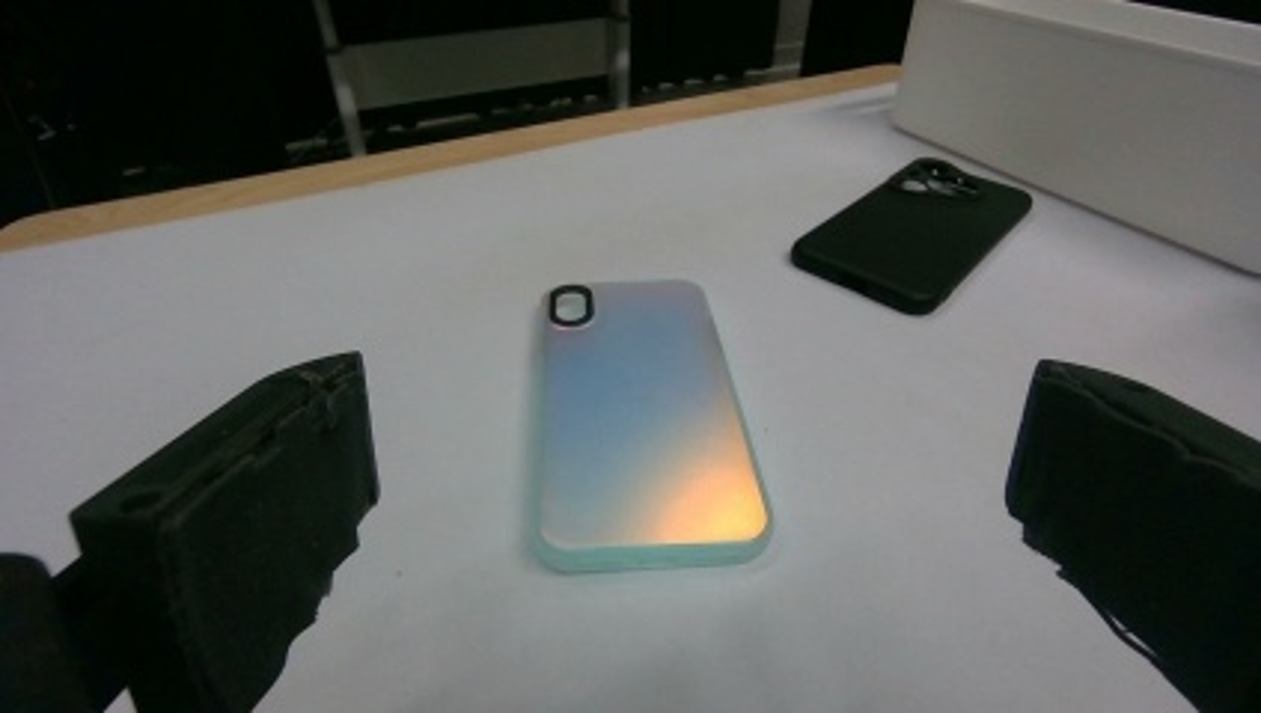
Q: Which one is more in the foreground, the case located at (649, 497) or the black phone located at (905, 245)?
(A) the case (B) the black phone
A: A
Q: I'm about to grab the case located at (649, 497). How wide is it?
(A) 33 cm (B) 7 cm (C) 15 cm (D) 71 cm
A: B
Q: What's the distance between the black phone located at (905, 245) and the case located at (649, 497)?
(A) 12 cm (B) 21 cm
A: B
